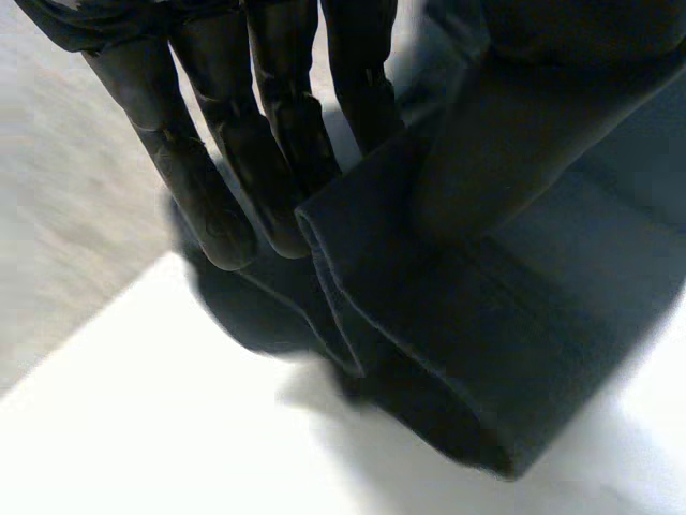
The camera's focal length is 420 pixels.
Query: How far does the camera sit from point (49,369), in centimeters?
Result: 54
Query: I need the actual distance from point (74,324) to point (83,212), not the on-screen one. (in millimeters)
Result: 165
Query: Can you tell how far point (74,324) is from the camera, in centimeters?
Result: 61
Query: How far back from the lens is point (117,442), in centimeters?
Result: 30
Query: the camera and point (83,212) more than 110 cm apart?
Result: No
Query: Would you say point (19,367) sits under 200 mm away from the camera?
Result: No
